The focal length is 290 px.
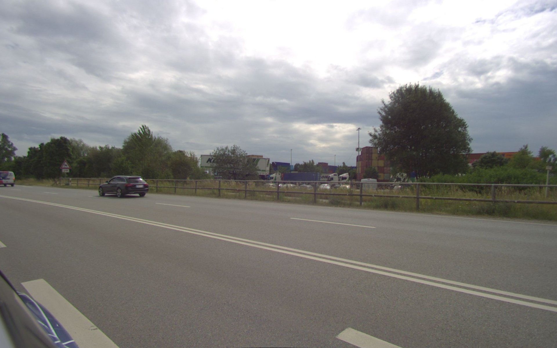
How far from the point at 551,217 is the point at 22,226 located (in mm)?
16354

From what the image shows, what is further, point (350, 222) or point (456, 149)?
point (456, 149)

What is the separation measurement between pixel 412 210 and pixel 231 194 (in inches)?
557

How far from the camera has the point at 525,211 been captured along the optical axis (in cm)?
1010

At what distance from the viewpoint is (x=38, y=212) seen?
12125 millimetres

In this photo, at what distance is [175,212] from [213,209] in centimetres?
172

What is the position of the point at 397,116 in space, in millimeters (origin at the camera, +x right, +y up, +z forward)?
(14413, 6393, 33809)

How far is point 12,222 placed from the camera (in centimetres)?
934

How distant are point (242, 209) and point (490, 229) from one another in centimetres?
882

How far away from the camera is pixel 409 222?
8.91 metres

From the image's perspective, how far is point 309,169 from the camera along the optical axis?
7815cm

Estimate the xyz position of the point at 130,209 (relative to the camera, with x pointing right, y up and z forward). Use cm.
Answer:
(-657, -162, 1325)

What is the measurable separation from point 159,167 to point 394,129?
32.9 m

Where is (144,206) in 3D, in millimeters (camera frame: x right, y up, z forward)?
(-6609, -1626, 14722)

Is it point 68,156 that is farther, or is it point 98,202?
point 68,156

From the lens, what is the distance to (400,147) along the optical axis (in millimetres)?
34388

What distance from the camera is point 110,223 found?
9.14m

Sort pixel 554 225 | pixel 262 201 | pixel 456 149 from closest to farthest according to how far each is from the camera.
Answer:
pixel 554 225
pixel 262 201
pixel 456 149

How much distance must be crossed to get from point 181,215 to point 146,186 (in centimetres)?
923

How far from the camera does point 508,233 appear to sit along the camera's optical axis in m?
7.18

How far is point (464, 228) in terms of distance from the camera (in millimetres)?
7886

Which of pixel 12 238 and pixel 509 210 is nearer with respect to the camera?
pixel 12 238

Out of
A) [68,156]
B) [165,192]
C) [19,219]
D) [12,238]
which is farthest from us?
[68,156]
